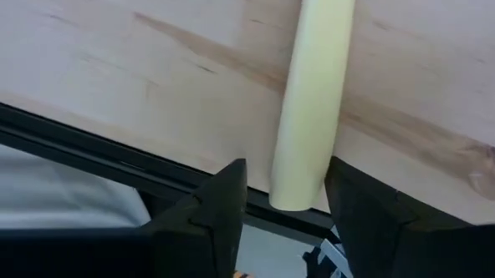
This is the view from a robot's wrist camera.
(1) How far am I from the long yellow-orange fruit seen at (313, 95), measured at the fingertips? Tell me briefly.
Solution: The distance from the fingertips to the long yellow-orange fruit seen at (313, 95) is 4.1 centimeters.
